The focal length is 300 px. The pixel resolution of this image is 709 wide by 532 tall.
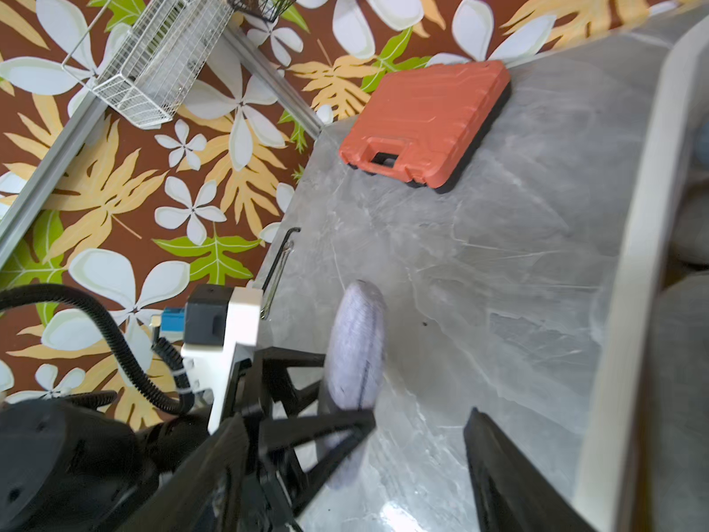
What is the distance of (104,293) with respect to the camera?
22.40 inches

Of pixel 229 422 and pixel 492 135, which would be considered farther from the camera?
pixel 492 135

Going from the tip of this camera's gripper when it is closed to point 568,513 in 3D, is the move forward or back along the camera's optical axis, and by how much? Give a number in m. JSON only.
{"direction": "back", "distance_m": 0.032}

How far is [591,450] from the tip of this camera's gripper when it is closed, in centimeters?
11.5

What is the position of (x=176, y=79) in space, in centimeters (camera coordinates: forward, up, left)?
(48.3, 28.8, 29.5)

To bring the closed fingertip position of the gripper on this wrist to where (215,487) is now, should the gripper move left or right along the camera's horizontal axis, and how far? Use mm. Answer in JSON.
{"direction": "left", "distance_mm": 36}

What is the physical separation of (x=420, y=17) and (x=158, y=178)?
579 mm

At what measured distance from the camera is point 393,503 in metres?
0.340

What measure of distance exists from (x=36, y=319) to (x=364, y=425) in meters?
0.636

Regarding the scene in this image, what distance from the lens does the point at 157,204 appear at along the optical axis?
2.024 feet

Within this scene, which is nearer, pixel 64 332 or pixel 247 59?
pixel 64 332

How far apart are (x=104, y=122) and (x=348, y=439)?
2.209 feet

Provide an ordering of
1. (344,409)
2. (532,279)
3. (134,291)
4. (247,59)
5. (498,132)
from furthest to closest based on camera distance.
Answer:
(247,59), (134,291), (498,132), (532,279), (344,409)

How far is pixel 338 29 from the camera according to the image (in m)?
0.583

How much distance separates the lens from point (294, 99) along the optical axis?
793 millimetres

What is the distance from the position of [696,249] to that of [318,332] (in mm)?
448

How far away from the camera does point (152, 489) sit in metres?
0.196

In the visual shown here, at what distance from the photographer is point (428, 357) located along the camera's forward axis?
0.382m

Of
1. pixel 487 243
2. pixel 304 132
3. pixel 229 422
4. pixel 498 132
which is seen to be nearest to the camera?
pixel 229 422

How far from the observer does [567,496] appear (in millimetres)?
260

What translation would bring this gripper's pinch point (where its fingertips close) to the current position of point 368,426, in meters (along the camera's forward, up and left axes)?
(0.115, -0.055, -0.012)

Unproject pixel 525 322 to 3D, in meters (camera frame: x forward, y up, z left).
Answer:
(0.331, -0.057, -0.186)

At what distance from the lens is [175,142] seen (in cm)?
62.9

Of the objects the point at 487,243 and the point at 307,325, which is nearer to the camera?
the point at 487,243

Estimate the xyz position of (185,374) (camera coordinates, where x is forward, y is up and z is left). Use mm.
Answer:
(201, -69, 116)

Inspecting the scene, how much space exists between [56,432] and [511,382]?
36.0cm

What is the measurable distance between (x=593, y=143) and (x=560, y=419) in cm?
29.4
